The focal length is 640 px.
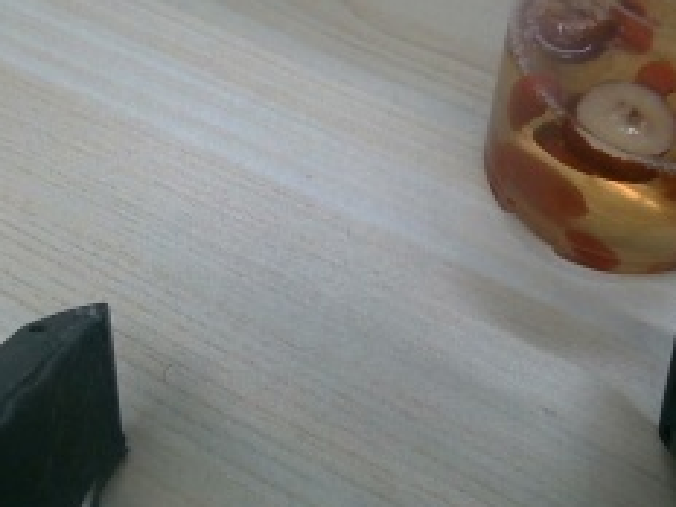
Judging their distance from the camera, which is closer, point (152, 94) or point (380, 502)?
point (380, 502)

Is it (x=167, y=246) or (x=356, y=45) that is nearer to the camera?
(x=167, y=246)

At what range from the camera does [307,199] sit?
0.398ft

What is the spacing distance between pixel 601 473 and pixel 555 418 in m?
0.01

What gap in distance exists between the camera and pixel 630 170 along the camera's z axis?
9.1 cm

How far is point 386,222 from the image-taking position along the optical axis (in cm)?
11.9

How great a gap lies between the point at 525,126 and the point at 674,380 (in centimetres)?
4.4

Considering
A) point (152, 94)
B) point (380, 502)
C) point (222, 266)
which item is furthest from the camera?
point (152, 94)

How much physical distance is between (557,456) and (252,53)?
4.05 inches

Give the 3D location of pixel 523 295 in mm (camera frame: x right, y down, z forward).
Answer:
(32, 7, 111)

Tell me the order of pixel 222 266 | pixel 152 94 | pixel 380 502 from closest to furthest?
pixel 380 502
pixel 222 266
pixel 152 94

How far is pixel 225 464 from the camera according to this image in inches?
3.74

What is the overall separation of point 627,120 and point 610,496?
55mm

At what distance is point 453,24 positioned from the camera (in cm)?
14.7

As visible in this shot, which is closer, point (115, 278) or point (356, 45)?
point (115, 278)

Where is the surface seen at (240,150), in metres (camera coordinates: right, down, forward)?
(-0.019, -0.021, 0.128)

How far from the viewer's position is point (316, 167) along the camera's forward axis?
125 millimetres

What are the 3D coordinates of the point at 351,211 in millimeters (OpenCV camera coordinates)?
(2, -8, 120)

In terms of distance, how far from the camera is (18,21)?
14.8 cm

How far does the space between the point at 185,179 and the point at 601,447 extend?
88 millimetres

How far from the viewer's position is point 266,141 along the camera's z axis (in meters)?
0.13

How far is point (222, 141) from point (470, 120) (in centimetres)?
5.1

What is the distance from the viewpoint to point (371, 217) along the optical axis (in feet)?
0.39
